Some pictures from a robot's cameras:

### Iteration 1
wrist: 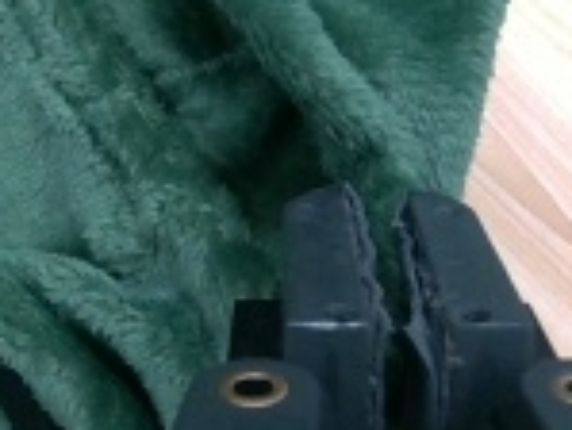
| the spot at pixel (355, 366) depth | 8 centimeters. |
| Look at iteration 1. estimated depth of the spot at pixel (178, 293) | 10 centimeters. |

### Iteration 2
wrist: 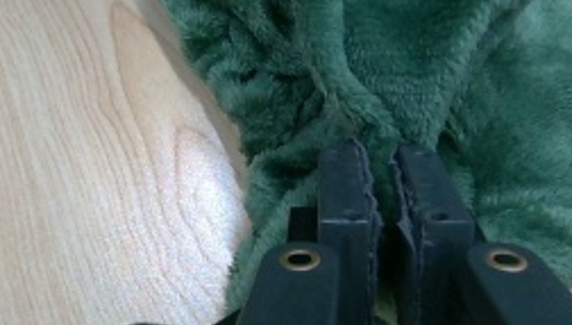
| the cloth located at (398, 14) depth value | 11 centimeters. |
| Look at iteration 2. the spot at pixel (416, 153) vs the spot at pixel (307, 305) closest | The spot at pixel (307, 305). |
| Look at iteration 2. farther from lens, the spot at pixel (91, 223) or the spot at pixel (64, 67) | The spot at pixel (64, 67). |
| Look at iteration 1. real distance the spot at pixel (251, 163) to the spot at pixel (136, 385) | 3 centimeters. |
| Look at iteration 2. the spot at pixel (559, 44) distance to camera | 10 centimeters. |
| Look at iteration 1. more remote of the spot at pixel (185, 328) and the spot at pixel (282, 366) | The spot at pixel (185, 328). |
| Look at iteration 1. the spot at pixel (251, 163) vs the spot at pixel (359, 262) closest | The spot at pixel (359, 262). |
